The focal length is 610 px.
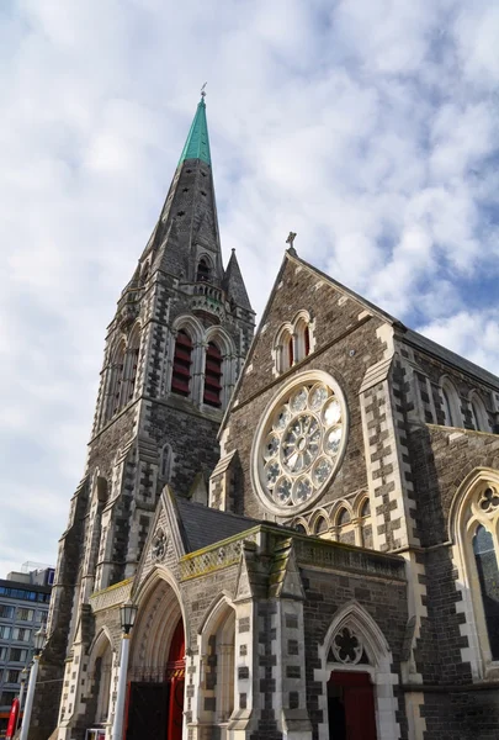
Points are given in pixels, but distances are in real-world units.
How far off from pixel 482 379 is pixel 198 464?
13386 millimetres

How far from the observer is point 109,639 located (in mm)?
15992

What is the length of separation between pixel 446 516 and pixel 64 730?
1099 cm

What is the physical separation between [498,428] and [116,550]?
46.7 feet

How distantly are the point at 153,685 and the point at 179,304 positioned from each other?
21.1 meters

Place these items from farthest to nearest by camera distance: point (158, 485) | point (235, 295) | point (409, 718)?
point (235, 295)
point (158, 485)
point (409, 718)

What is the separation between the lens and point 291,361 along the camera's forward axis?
816 inches

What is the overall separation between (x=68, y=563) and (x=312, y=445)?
48.7 feet

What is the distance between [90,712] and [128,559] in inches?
278

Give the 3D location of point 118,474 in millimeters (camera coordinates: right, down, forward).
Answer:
(-5377, 4287, 25203)

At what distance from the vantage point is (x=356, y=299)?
1798cm

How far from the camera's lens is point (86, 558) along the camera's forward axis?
25.2m

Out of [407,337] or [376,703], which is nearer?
[376,703]

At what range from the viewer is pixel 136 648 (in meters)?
14.5

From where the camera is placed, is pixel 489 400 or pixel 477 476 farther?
pixel 489 400

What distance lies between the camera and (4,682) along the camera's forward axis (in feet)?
186

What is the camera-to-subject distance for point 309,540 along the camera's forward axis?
11.8 metres

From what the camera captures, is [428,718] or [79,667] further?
[79,667]

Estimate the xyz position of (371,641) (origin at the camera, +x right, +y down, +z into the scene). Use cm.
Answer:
(239, 532, 1198)

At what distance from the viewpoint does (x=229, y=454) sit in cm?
2095

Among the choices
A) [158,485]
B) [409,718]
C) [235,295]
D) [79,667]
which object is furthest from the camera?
[235,295]

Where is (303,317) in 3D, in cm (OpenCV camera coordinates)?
(180, -174, 2030)

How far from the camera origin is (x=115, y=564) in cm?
2283
